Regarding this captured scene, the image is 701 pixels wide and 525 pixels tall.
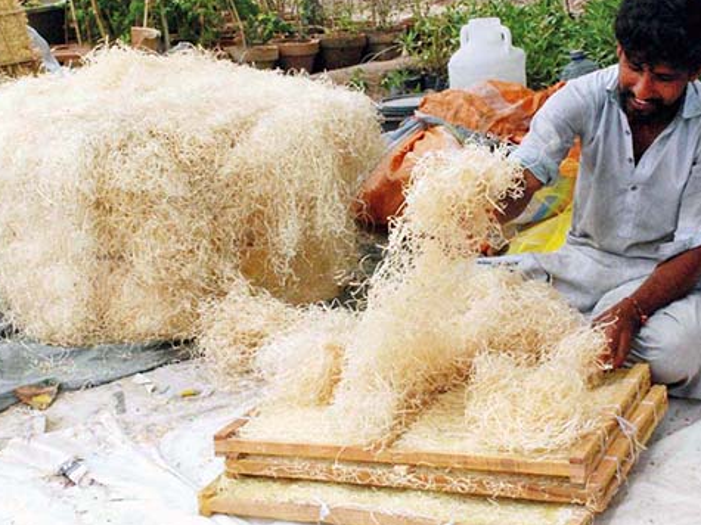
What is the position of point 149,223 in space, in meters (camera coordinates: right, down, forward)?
(-0.60, -0.12, 3.47)

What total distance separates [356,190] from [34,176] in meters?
1.00

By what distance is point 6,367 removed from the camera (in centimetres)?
353

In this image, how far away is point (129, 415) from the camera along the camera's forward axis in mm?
3194

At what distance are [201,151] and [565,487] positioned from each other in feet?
5.27

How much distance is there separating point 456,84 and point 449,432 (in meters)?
2.92

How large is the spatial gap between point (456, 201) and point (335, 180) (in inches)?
38.1

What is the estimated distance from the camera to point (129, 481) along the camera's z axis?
281 centimetres

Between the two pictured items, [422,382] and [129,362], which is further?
[129,362]

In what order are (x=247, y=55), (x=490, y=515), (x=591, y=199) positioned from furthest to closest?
1. (x=247, y=55)
2. (x=591, y=199)
3. (x=490, y=515)

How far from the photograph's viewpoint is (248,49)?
279 inches

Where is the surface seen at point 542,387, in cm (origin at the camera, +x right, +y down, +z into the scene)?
(42, 27, 254)

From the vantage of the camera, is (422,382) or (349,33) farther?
(349,33)

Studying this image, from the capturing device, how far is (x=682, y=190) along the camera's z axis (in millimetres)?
2977

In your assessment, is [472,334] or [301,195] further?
[301,195]

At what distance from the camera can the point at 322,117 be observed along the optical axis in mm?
3555

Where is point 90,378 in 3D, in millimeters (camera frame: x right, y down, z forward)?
(-754, 336, 3408)

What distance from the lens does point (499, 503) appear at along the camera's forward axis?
2442mm

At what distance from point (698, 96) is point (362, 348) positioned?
108cm

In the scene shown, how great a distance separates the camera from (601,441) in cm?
245

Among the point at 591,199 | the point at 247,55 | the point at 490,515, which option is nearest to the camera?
the point at 490,515

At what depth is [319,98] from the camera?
12.0ft

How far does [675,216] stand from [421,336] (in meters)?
0.81
